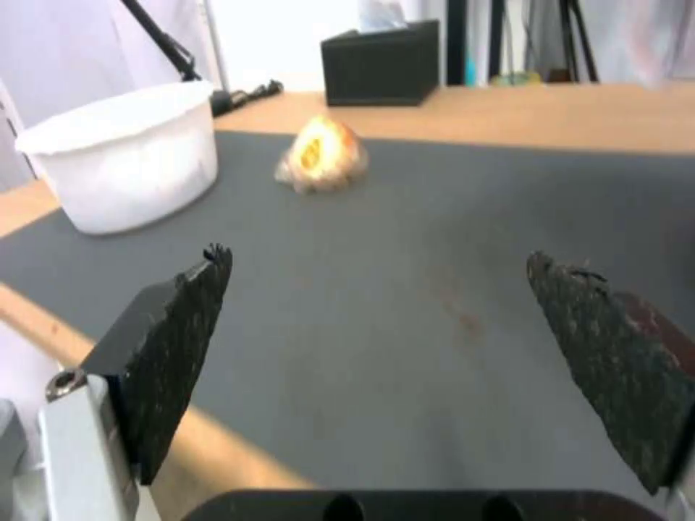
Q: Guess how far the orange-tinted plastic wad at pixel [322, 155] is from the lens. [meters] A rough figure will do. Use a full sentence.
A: The estimated depth of the orange-tinted plastic wad at pixel [322, 155] from the camera is 0.41 meters.
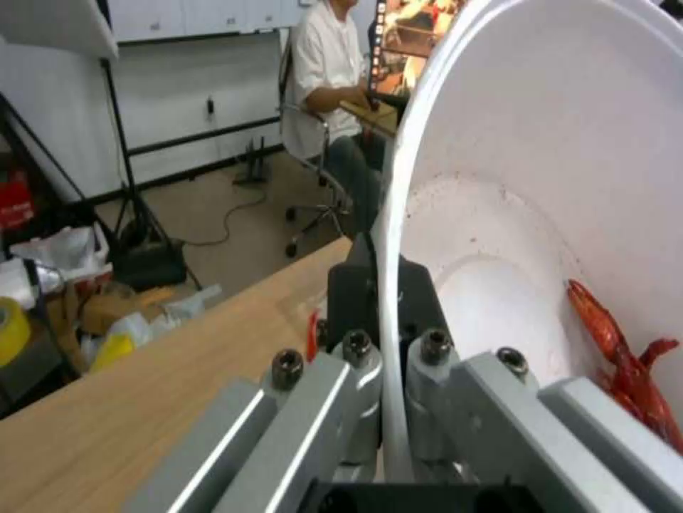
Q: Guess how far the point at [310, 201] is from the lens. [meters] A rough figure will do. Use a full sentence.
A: The estimated depth of the point at [310, 201] from the camera is 2.79 meters.
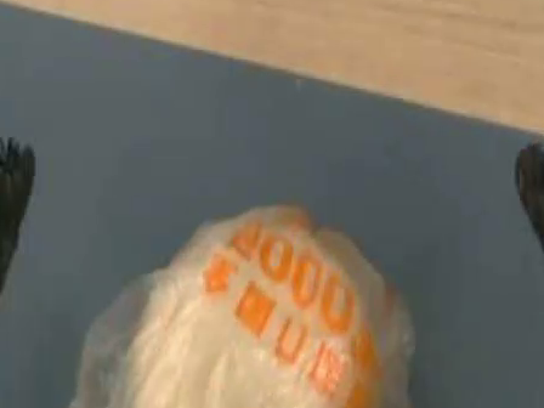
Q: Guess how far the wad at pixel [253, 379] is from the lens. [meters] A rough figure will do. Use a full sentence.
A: The estimated depth of the wad at pixel [253, 379] from the camera is 0.14 meters.
